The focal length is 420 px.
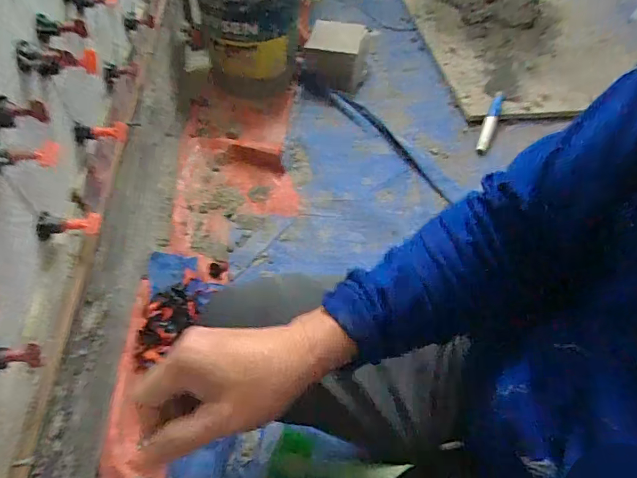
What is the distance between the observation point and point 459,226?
35.4cm

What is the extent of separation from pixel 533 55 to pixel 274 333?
1.66 metres

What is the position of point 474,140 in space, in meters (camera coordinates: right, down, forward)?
(0.460, -0.291, 1.252)

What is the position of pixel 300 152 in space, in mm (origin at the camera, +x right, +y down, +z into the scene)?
(-49, -236, 1152)

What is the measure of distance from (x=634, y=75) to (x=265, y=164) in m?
0.90

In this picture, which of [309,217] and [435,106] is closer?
[309,217]

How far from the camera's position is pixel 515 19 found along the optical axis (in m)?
1.70

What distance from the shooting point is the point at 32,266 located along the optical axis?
16.91 inches

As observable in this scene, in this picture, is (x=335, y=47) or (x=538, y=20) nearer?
(x=335, y=47)

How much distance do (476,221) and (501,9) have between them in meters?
1.77

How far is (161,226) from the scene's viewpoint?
0.96m

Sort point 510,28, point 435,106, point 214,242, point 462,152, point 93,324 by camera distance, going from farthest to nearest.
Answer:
point 510,28 → point 435,106 → point 462,152 → point 214,242 → point 93,324

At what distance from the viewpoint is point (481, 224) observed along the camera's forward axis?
0.34 meters

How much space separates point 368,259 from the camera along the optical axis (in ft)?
3.14

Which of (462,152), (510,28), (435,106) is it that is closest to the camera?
(462,152)

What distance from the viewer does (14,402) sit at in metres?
0.39

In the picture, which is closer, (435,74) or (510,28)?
(435,74)

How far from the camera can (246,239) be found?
3.181 ft

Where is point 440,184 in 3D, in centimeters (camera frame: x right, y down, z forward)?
(32.0, -14.5, 111.7)

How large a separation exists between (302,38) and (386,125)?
0.43m

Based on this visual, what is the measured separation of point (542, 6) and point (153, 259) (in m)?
1.97

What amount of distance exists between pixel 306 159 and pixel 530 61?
95.0 centimetres

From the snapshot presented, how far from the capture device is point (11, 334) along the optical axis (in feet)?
1.25
